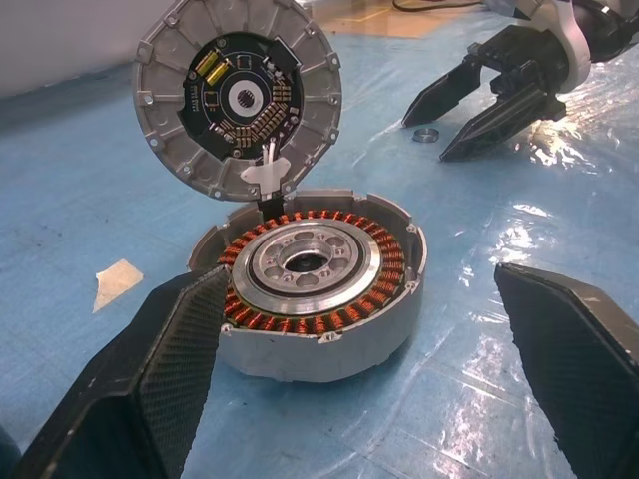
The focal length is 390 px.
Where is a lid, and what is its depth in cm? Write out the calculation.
Position in the image: (238, 85)
Endpoints: (135, 100), (340, 100)
Size in the image = 340 - 135 = 205 px
Real size ~ 9.0 cm
Distance = focal length * real size / size in the image = 390 * 9.0 / 205 = 17.1 cm
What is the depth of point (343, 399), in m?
0.144
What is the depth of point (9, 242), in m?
0.238
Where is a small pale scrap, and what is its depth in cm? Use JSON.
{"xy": [116, 279], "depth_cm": 20.2}
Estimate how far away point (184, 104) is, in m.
0.167
